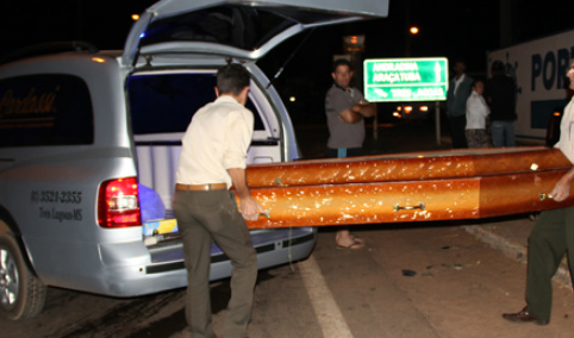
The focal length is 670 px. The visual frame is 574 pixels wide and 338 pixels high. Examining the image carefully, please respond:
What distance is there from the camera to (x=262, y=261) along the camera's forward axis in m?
5.13

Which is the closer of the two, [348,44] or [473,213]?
[473,213]

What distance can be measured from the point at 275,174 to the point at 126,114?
110 centimetres

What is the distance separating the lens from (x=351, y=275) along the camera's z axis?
21.1 feet

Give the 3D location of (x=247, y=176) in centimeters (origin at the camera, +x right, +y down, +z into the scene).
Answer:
(-28, 5, 464)

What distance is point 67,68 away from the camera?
192 inches

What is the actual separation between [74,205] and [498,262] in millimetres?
4271

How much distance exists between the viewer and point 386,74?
18.5 m

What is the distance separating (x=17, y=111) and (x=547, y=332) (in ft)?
14.2

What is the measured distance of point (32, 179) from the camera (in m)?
4.82

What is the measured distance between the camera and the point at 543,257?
4725mm

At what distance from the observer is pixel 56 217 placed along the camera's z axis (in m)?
4.63

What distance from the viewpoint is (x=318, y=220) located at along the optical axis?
462 cm

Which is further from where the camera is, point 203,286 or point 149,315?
point 149,315

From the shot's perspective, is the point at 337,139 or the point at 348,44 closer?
the point at 337,139

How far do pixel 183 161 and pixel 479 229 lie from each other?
15.6 ft

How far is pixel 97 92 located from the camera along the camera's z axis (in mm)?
4585

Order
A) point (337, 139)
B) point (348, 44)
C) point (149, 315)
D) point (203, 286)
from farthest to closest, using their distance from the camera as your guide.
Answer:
point (348, 44) > point (337, 139) > point (149, 315) > point (203, 286)

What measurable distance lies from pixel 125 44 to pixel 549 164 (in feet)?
9.74

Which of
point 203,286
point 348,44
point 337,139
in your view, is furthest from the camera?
point 348,44

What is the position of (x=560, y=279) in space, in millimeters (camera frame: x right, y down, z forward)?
(2376, 958, 5872)

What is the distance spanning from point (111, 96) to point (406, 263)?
12.1 feet

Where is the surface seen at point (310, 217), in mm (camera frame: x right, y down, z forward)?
(160, 333, 4618)
